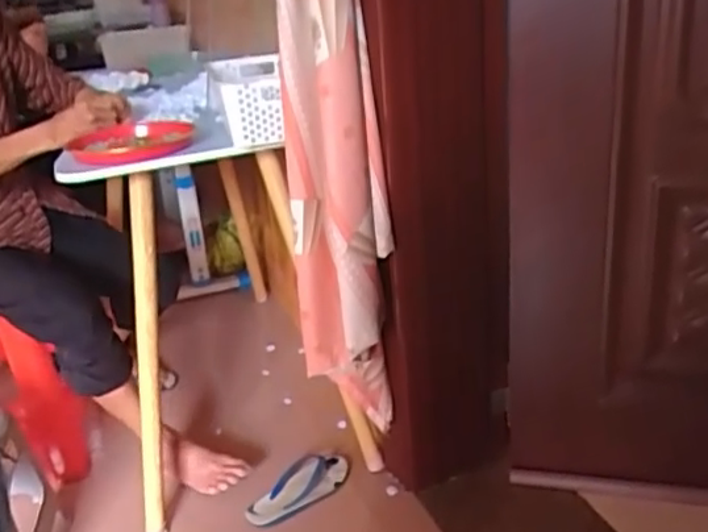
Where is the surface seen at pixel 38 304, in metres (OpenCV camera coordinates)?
(-0.564, 0.069, 1.354)

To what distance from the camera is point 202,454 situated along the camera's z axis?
1570 mm

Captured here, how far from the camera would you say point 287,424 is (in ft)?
5.99

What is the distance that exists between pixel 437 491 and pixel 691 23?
1.00 metres

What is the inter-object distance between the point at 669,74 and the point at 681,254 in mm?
310

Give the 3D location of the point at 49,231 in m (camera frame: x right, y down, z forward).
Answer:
(-0.633, -0.072, 1.573)

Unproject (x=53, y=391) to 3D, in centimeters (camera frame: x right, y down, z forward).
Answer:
(-69.1, 28.9, 173.9)

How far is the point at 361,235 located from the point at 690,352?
0.61 meters

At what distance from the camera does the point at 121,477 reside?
1.69 m

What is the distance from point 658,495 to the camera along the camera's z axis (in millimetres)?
1429

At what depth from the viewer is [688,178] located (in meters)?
1.19

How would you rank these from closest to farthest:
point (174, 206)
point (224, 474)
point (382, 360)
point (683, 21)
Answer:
point (683, 21) → point (382, 360) → point (224, 474) → point (174, 206)

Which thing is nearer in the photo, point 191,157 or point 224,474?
point 191,157

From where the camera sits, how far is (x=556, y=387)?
4.954 feet

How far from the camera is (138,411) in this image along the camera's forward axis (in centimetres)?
149.0

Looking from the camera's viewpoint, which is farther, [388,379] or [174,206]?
[174,206]

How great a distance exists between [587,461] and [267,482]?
0.64 metres

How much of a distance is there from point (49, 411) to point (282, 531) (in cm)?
64.4

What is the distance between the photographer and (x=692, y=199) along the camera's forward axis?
1.21 metres

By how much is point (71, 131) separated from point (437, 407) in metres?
0.93

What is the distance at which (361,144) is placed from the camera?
1.22m

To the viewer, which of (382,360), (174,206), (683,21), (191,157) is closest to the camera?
(683,21)
